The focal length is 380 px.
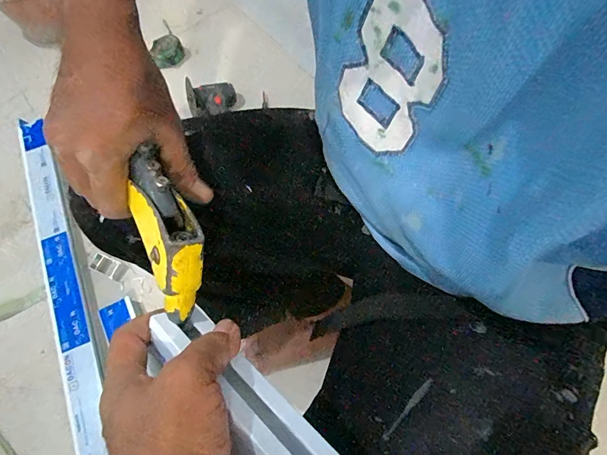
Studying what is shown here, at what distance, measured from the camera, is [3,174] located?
87.7cm

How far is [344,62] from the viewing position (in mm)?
236

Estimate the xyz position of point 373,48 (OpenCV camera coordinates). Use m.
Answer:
(0.037, -0.096, 0.216)

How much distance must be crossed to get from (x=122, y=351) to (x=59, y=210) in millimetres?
661

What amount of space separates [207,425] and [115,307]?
57.1cm

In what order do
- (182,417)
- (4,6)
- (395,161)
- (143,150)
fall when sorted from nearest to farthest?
(182,417)
(395,161)
(143,150)
(4,6)

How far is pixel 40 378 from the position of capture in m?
0.65

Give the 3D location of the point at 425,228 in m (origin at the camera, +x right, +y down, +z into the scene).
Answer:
(0.076, 0.001, 0.245)

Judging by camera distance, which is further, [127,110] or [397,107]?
[127,110]

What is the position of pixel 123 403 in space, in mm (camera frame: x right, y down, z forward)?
(-97, 95, 196)

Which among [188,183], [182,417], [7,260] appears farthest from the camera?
[7,260]

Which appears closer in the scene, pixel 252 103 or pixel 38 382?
pixel 38 382

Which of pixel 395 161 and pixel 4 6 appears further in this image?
pixel 4 6

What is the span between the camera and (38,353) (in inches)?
26.43

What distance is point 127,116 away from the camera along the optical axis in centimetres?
26.1

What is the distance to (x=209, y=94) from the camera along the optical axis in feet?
2.88

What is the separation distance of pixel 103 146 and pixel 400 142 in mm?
196

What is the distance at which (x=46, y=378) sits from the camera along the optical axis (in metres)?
0.65

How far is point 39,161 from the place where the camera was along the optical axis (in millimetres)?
825

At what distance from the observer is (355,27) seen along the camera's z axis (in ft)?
0.71

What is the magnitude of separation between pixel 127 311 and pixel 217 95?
20.19 inches

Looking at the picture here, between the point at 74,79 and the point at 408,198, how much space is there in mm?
240

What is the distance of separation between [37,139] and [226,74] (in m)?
0.47
